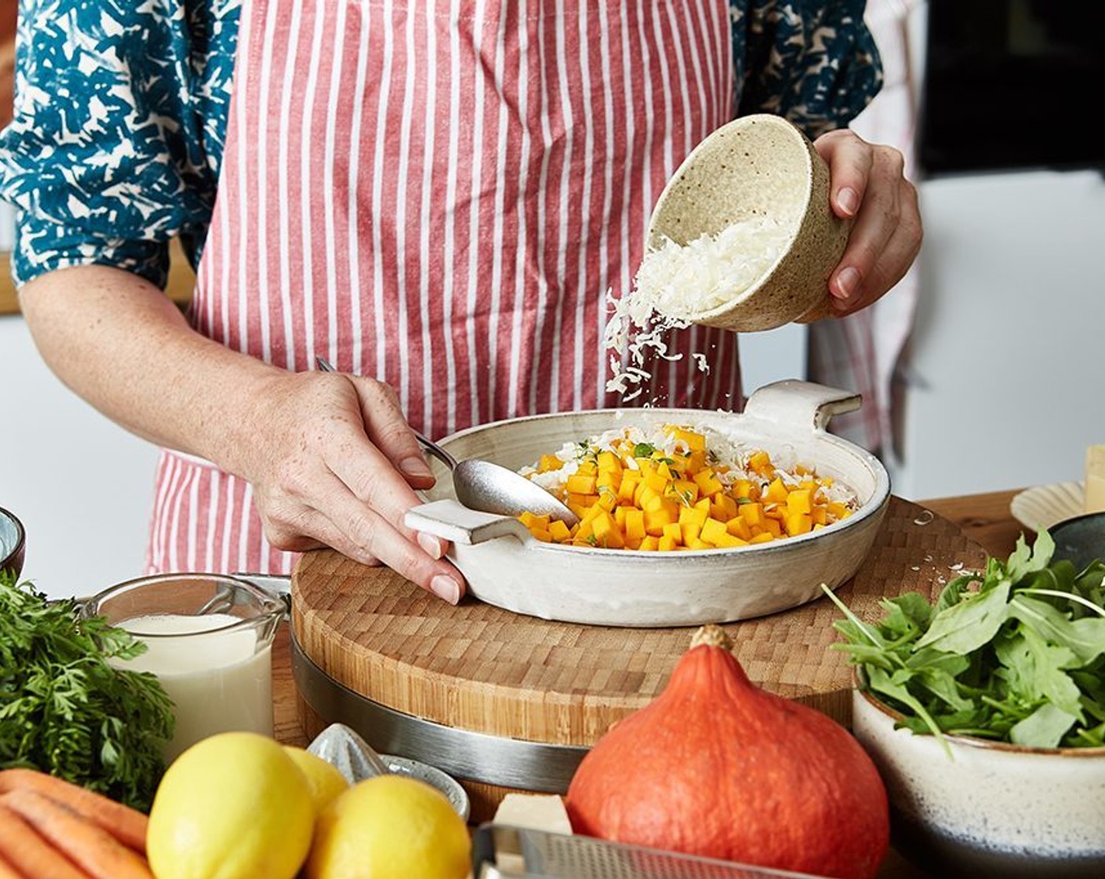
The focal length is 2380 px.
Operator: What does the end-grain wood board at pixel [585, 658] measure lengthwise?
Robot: 0.36 meters
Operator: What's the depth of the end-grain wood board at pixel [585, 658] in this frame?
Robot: 1.26 meters
